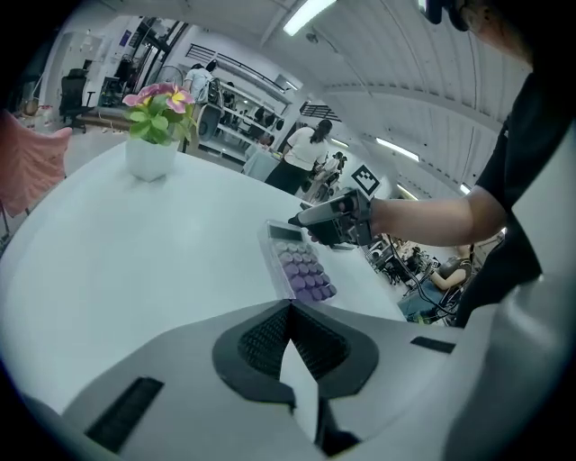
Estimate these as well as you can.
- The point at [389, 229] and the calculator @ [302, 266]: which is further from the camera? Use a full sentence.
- Measured from the camera, the farther of the point at [389, 229] and the calculator @ [302, 266] is the point at [389, 229].
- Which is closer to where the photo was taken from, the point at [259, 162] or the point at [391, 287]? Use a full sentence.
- Between the point at [259, 162] and the point at [391, 287], the one that comes first in depth is the point at [259, 162].
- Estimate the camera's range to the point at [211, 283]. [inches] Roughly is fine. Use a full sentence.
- The picture puts the point at [211, 283] at a depth of 5 in.
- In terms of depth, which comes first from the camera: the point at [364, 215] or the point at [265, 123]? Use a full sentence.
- From the camera's viewpoint, the closer of the point at [364, 215] and the point at [265, 123] is the point at [364, 215].
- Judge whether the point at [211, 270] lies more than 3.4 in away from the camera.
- yes
